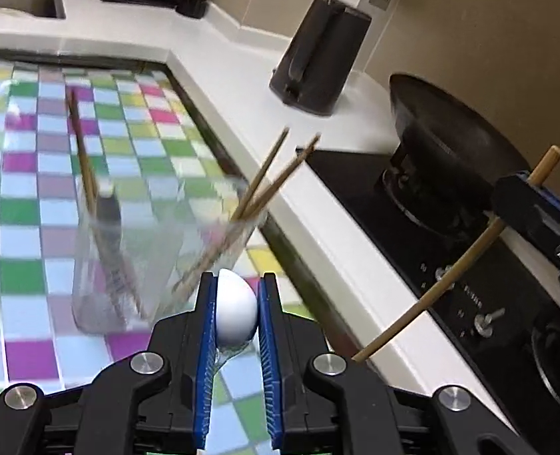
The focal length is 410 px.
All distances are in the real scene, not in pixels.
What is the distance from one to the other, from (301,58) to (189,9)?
0.546m

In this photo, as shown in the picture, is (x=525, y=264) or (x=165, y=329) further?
(x=525, y=264)

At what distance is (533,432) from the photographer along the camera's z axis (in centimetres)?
40.8

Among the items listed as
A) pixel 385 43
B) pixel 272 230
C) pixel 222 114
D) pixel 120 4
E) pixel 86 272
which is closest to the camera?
pixel 86 272

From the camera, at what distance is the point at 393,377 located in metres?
0.435

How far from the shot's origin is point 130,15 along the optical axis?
91.5 cm

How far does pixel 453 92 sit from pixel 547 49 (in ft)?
0.918

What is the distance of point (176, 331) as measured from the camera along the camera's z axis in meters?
0.098

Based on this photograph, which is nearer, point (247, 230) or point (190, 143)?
point (247, 230)

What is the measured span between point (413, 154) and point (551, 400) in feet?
1.483

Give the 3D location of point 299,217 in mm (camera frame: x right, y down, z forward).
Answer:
(26, -13, 546)

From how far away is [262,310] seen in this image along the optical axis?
109 mm

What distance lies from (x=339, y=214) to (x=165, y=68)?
0.547 m

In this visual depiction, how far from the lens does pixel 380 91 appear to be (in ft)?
3.616

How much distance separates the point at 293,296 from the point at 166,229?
0.815ft

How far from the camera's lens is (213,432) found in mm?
337

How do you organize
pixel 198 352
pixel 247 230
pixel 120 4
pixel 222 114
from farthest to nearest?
pixel 120 4 → pixel 222 114 → pixel 247 230 → pixel 198 352

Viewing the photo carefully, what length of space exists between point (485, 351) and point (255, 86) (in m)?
0.681

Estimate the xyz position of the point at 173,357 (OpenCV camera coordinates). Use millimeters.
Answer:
(-24, 30, 89)

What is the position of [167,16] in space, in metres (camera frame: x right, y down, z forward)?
(-0.314, -0.599, 1.025)

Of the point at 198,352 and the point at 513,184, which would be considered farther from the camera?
the point at 513,184

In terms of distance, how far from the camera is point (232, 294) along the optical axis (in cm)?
12.1

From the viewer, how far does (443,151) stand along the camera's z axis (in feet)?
1.785
